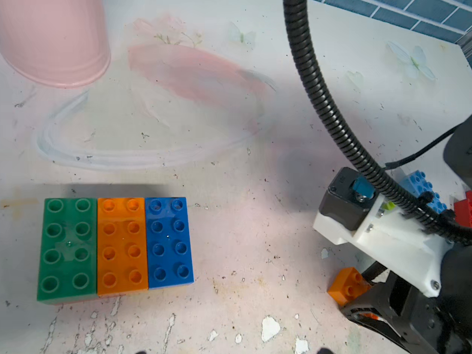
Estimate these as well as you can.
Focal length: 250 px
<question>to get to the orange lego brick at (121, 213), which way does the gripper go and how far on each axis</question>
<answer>Approximately 8.1 centimeters left, 0.2 centimeters up and 10.1 centimeters forward.</answer>
